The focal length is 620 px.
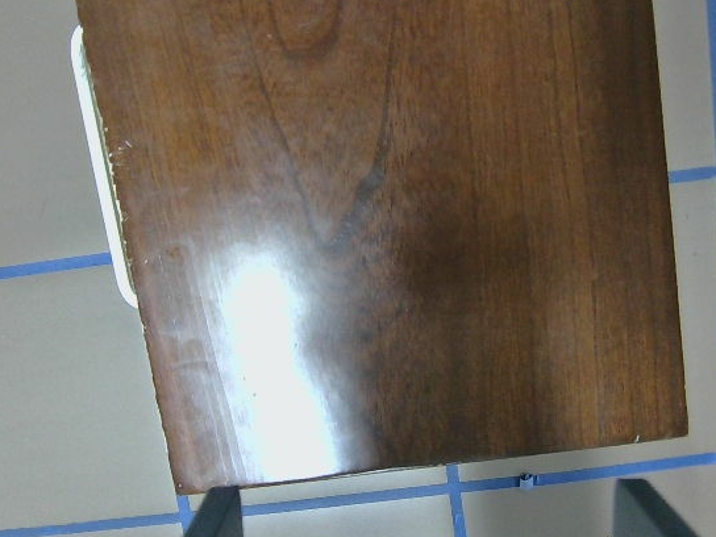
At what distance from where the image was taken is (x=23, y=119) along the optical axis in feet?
1.712

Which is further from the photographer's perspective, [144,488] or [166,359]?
[144,488]

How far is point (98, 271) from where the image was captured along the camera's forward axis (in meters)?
0.540

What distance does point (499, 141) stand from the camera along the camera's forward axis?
11.01 inches

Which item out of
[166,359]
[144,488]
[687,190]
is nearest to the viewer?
[166,359]

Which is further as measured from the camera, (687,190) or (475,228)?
(687,190)

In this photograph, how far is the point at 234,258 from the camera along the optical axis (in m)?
0.299

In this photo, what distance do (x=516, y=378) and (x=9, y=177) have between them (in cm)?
45.9

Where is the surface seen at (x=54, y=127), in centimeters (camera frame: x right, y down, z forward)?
(-25.1, -11.7, 52.0)

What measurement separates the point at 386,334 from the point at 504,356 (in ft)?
0.190

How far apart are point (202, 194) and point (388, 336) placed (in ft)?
0.368

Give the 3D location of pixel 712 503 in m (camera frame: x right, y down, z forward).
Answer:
(0.315, 0.209, 0.531)

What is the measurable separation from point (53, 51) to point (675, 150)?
1.659 ft

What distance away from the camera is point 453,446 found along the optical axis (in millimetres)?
302

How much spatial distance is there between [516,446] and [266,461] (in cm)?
12.5

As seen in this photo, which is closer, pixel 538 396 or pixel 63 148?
pixel 538 396

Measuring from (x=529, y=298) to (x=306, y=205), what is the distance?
0.375 feet

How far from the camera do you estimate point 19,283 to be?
21.61 inches

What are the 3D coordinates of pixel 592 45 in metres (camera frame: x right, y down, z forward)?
(0.104, -0.099, 0.270)

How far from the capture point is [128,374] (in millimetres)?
555

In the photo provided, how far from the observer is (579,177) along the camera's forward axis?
10.95 inches

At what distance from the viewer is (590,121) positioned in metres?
0.274

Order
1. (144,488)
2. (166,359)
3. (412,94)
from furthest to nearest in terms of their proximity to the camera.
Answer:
(144,488) > (166,359) > (412,94)
